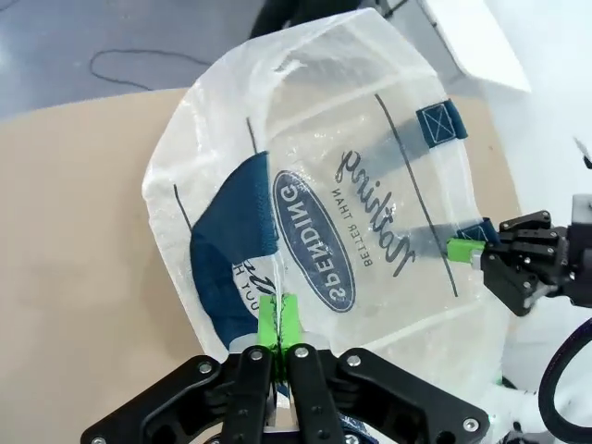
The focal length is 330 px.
Give me the range from the camera to point x=130, y=108. In mm, please. A rough figure will do.

It's about 386 mm away.

Between point x=58, y=26 and point x=524, y=78, what's the distance? In mm, please. A rough figure will do.

~2157 mm

Let me check the distance from point x=549, y=158 to point x=112, y=139. In mm, please. A rough figure will do.

roughly 1437 mm

What's the camera's distance to point x=112, y=139? In mm, please. A rough figure will do.

Roughly 370 mm.

What depth does the camera see point x=549, y=158 at? In mm, please. A rough figure will do.

1063 mm from the camera.

